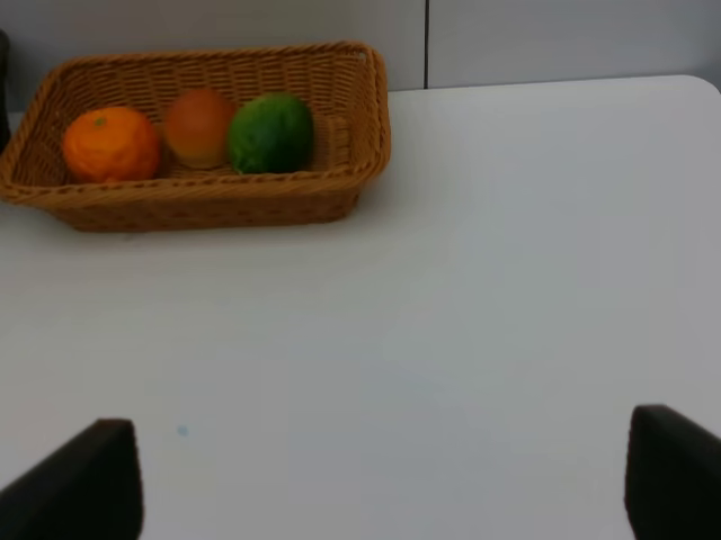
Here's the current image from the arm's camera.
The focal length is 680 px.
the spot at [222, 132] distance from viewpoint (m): 0.56
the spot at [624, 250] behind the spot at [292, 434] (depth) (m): 0.08
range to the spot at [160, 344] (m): 0.48
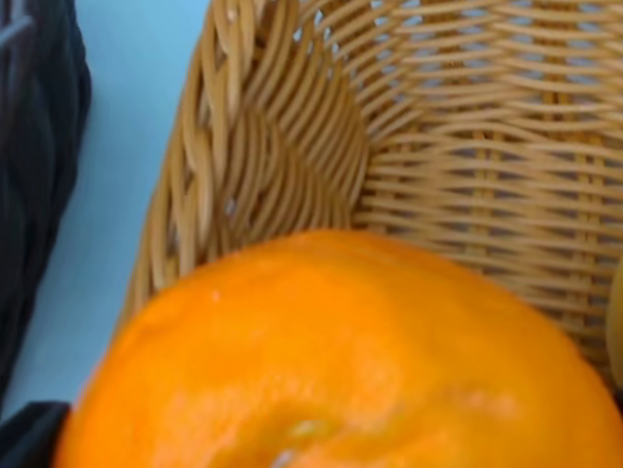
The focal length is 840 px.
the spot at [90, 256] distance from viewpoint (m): 0.25
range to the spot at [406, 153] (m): 0.24
